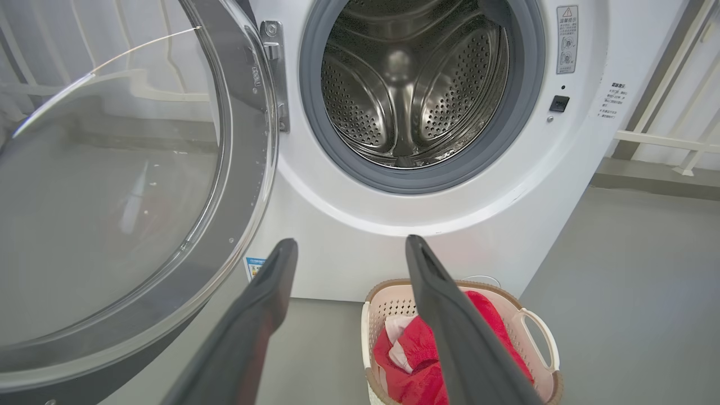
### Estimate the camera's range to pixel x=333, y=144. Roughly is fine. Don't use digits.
Four hundred seven millimetres

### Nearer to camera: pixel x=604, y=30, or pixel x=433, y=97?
Pixel x=604, y=30

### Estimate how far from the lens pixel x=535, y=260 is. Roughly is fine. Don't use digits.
Five hundred six millimetres

